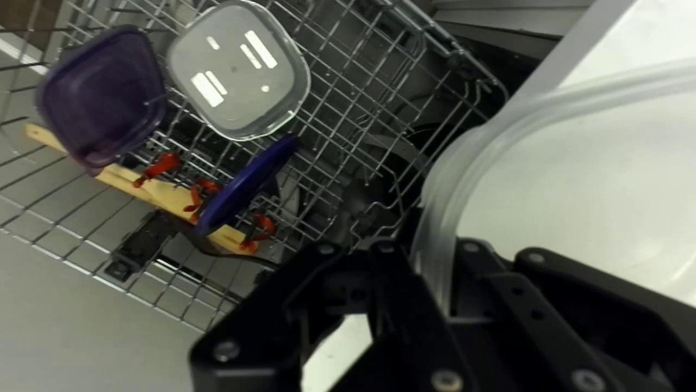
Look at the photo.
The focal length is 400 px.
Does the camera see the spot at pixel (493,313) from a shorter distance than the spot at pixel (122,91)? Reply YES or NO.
YES
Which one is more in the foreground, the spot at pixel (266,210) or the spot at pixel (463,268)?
The spot at pixel (463,268) is closer to the camera.
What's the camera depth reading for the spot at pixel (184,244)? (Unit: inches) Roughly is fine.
I'd say 26 in.
